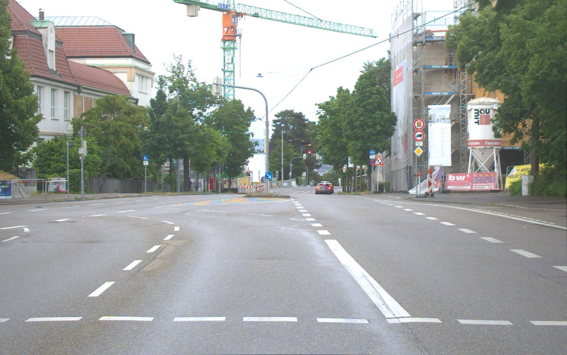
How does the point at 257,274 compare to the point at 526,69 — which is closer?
the point at 257,274

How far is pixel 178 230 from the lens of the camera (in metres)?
23.5

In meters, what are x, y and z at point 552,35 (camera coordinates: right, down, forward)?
(10.16, -5.16, 38.03)

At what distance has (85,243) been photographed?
1978cm

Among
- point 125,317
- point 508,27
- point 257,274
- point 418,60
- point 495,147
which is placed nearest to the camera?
point 125,317

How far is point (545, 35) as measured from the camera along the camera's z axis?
40062mm

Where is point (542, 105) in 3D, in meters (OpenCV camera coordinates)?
(11.73, -3.04, 45.52)

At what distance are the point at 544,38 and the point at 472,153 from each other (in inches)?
1519

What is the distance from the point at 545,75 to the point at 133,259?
2582 centimetres

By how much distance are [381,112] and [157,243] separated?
189 feet

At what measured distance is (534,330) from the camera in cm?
945

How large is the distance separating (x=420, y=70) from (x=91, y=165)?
84.2 ft

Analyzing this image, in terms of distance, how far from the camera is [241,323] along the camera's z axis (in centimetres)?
966

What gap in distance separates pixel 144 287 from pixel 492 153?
2391 inches

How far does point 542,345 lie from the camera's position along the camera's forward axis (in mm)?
8793

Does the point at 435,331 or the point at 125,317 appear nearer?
the point at 435,331

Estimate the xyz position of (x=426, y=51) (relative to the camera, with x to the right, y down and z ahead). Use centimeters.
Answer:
(1143, -956, 7957)

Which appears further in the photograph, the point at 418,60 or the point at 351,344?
the point at 418,60

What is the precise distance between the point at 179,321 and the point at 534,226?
1812 cm

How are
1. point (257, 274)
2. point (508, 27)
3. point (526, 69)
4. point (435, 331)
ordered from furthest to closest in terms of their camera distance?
point (508, 27) → point (526, 69) → point (257, 274) → point (435, 331)

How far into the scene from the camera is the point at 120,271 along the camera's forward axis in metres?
14.3

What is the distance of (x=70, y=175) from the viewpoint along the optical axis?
201 ft

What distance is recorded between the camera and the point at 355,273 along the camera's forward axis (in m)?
14.3
